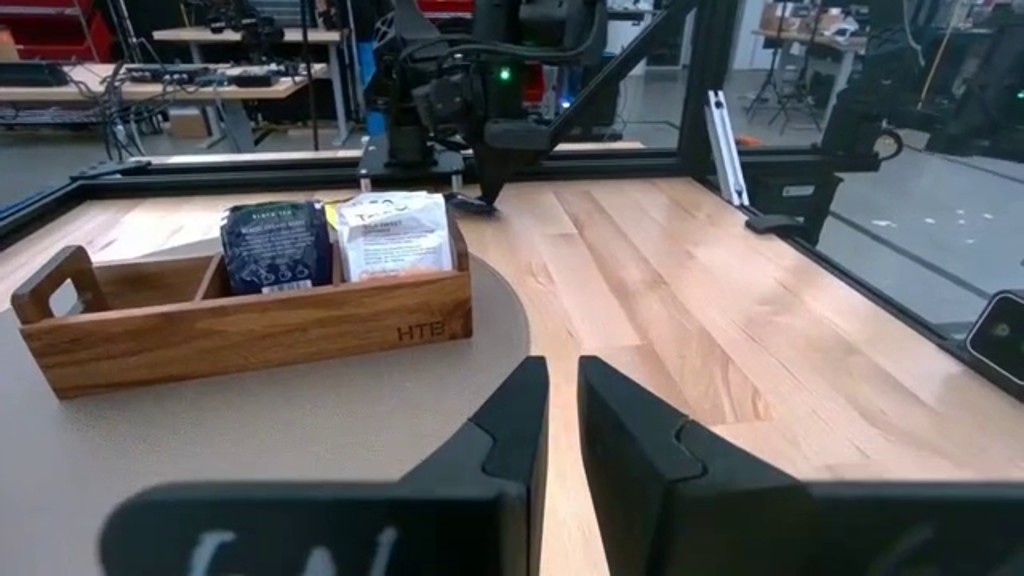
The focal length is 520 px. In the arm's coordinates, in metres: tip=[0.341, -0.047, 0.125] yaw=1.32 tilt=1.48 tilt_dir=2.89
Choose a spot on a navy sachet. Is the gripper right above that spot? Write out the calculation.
Navy sachet: pixel (274, 247)
Where the gripper would land: below the image
Offset right in the image ≈ -0.169 m
Offset up in the image ≈ 0.228 m
Image right, in the arm's axes = (cos(yaw), sin(yaw)) = (cos(1.32), sin(1.32)) = (0.248, 0.969)
Image up, in the arm's axes = (-sin(yaw), cos(yaw)) = (-0.969, 0.248)
Move = offset right · image right + offset up · image up = -0.169 · (0.248, 0.969) + 0.228 · (-0.969, 0.248) = (-0.263, -0.107) m
New position = tip + move = (0.341, -0.047) + (-0.263, -0.107) = (0.078, -0.154) m
Distance to move = √((-0.263)² + (-0.107)²) = 0.284 m
Lined up (within 0.02 m)? 0.284 ≥ 0.02, so no
